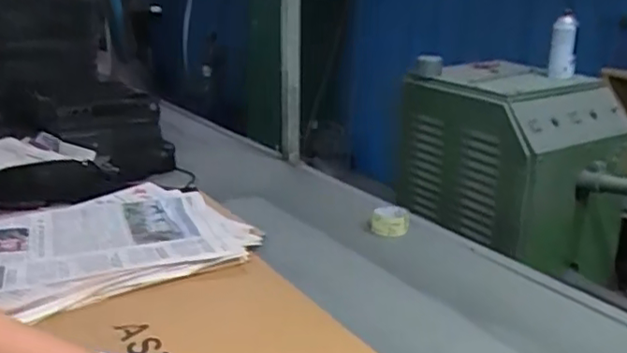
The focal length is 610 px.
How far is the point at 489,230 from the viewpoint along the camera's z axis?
1.45 meters

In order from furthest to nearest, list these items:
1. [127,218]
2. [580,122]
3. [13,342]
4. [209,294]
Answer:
[580,122], [127,218], [209,294], [13,342]

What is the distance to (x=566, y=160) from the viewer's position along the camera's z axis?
56.61 inches

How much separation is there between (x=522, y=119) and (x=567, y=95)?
0.16 meters

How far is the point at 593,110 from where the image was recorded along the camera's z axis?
1497mm

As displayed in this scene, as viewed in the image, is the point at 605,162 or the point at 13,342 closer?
the point at 13,342

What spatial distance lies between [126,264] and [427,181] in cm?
84.2

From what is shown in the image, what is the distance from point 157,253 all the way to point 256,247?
0.630 feet

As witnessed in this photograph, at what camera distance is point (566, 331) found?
95.9 centimetres

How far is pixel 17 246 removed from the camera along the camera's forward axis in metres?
1.18

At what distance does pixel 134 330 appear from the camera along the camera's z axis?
0.94 metres

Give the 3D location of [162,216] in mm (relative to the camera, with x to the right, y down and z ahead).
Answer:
(-330, 88, 1339)

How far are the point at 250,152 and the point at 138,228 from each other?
0.67m

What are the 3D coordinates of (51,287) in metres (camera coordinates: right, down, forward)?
(-0.442, 0.188, 1.034)

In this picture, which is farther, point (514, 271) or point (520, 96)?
point (520, 96)

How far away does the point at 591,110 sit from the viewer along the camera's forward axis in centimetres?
149.0

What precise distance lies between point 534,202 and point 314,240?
1.780ft

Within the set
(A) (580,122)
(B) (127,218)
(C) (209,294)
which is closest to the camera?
(C) (209,294)

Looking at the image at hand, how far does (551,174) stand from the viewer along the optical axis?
1433 mm

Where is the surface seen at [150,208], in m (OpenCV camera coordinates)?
(-0.363, 0.071, 1.362)

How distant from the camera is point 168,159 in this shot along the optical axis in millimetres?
1664

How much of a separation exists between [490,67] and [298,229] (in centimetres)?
80.7

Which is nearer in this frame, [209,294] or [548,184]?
[209,294]
